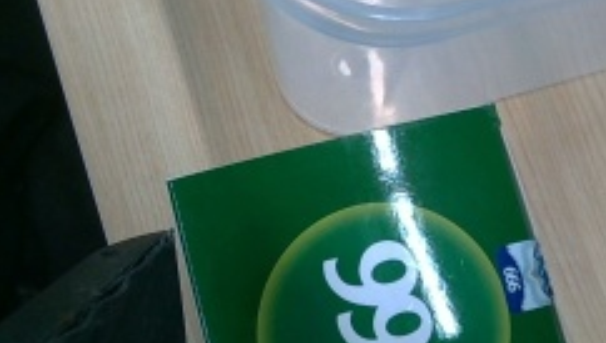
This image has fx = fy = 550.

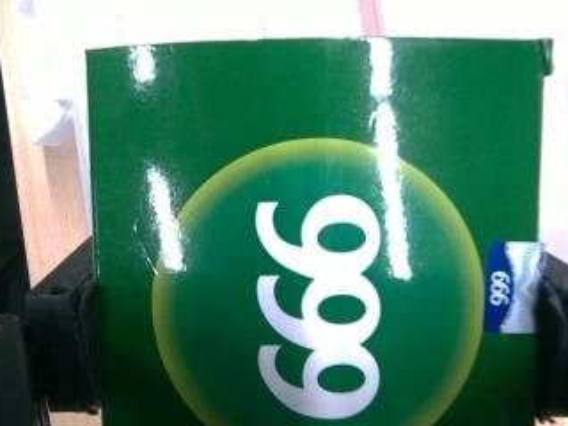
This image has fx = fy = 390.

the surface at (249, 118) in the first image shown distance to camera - 204 mm
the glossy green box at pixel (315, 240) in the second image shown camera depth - 66 mm
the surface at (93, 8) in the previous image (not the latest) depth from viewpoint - 211 mm
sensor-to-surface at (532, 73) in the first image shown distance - 185 mm
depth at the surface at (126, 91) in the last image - 63 mm
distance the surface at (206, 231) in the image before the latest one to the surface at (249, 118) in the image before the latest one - 91 mm
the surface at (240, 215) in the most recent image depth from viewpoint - 65 mm
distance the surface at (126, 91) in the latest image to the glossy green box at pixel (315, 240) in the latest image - 40 mm
